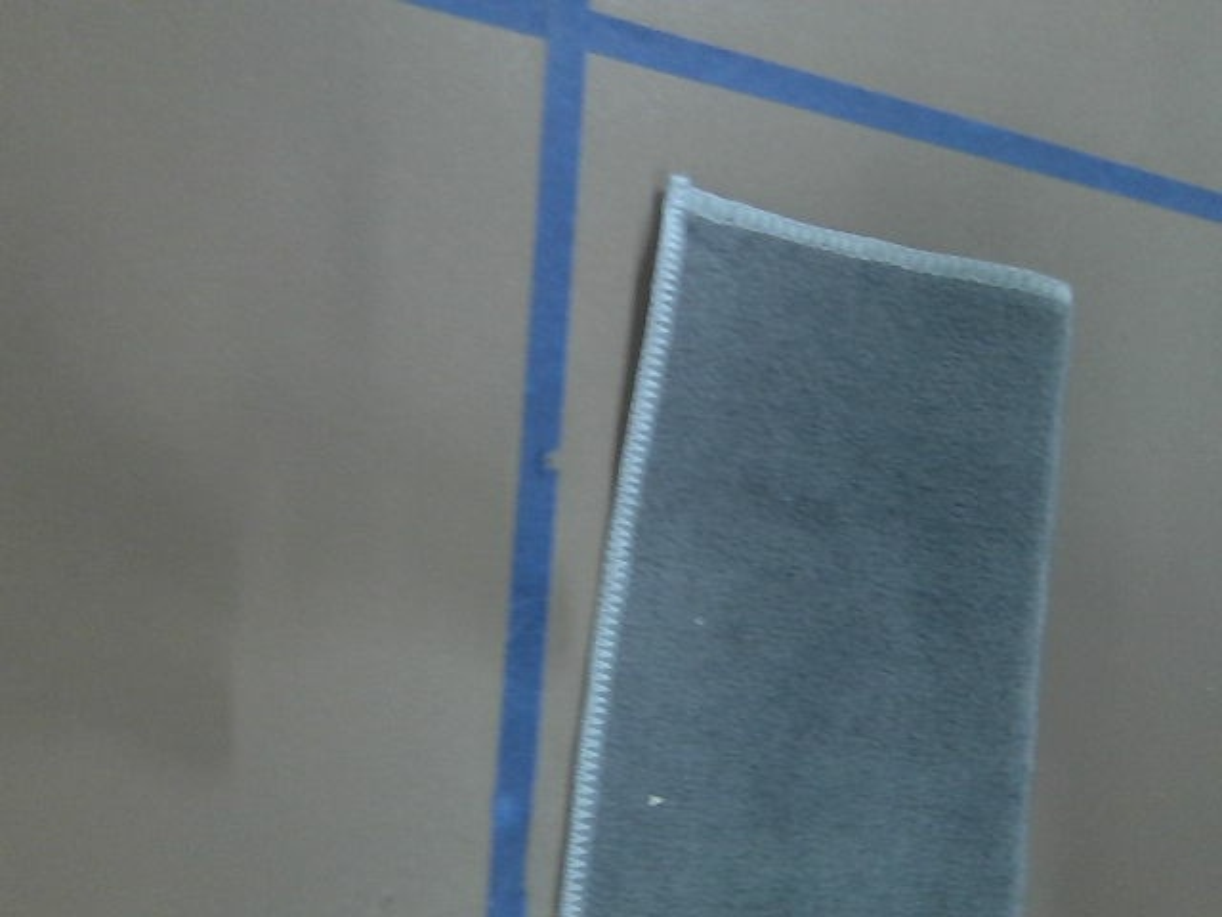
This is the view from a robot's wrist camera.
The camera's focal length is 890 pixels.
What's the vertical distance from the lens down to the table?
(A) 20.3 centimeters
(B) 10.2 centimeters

A

